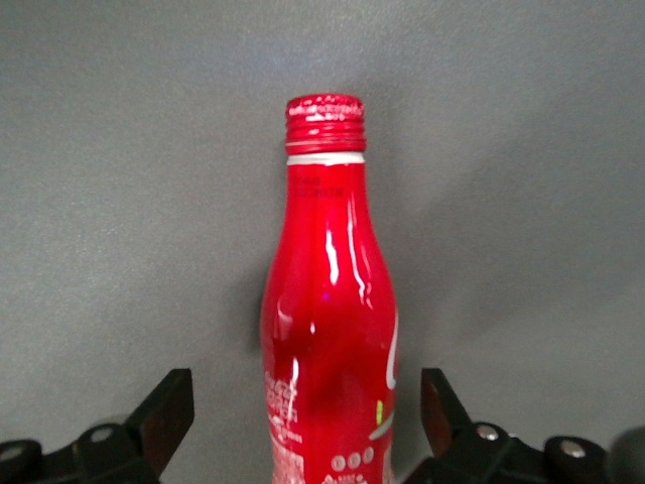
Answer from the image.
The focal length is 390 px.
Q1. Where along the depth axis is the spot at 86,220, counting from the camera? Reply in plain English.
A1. 16.3 centimeters or so.

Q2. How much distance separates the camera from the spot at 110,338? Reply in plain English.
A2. Somewhere near 17.3 centimeters.

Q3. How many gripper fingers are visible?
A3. Two

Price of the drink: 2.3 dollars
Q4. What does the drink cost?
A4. 2.3 dollars

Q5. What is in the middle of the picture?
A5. It is a shiny red bottle with a screw cap.

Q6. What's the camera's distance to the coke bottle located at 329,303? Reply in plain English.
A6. I'd estimate 12.8 centimeters.

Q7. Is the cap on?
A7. Yes, it is.

